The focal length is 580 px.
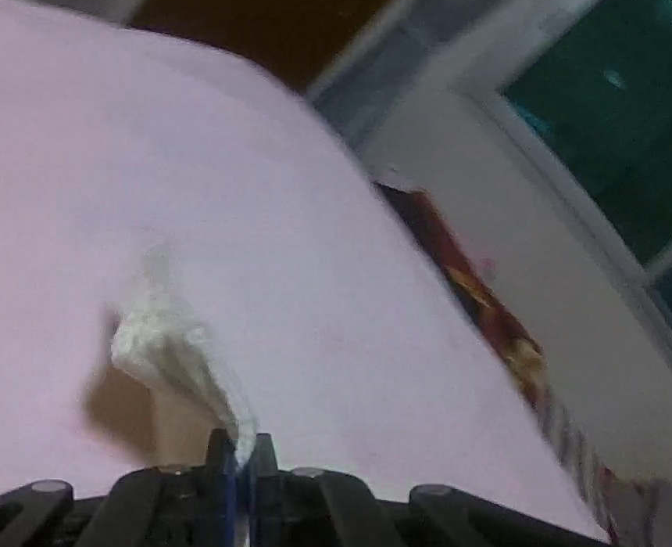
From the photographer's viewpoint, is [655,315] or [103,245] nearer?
[103,245]

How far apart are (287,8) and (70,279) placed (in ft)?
6.131

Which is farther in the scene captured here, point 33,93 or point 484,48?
point 484,48

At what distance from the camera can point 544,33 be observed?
5.440ft

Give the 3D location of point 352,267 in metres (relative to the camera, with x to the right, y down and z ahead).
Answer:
(0.011, -0.004, 0.392)

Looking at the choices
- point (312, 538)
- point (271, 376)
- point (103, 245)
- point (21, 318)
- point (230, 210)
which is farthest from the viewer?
point (230, 210)

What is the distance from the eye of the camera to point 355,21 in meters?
1.769

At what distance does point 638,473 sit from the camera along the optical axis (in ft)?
5.654

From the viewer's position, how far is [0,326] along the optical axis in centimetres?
15.9

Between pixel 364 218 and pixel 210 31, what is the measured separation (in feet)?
5.722

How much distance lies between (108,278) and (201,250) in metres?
0.066

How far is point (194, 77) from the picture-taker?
399 mm

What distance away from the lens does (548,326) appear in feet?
5.811

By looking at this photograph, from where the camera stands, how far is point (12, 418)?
14.5 cm

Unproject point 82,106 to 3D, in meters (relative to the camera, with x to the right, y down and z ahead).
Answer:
(-0.126, -0.087, 0.268)

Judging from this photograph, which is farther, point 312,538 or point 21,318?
point 21,318

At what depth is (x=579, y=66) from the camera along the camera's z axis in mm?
1652

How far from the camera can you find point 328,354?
11.89 inches

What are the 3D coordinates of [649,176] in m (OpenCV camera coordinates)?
(1.010, -0.315, 1.648)

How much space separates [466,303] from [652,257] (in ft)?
3.258

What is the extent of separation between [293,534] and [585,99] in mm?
1861

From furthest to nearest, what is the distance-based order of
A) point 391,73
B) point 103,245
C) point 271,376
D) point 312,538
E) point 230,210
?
1. point 391,73
2. point 230,210
3. point 271,376
4. point 103,245
5. point 312,538

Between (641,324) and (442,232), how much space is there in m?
0.823
